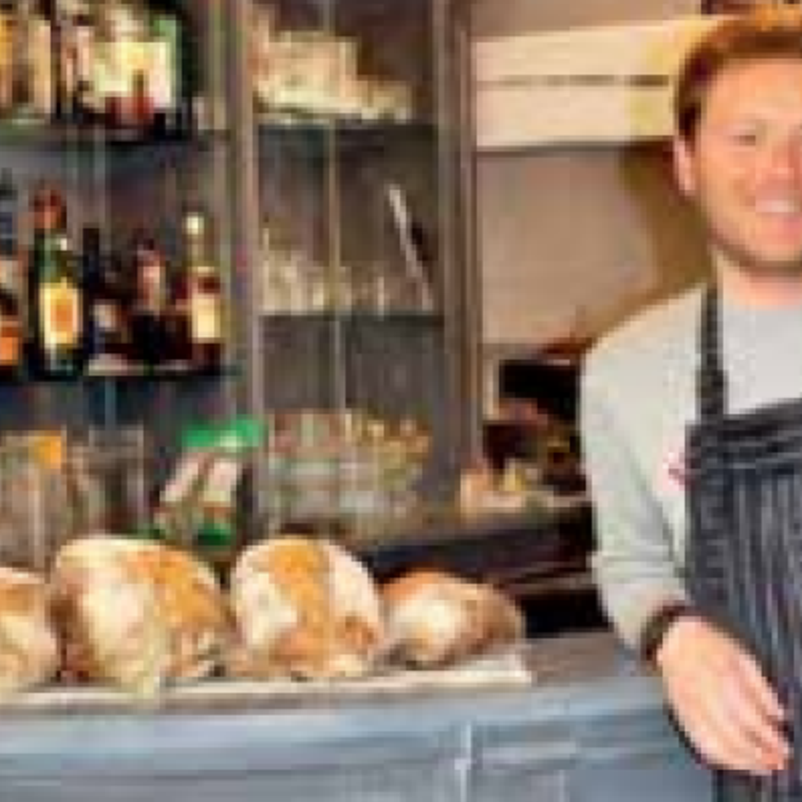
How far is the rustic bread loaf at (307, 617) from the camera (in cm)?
212.1
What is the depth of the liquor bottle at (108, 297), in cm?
432.8
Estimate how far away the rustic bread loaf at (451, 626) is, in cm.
220.3
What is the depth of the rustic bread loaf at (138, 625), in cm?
207.6
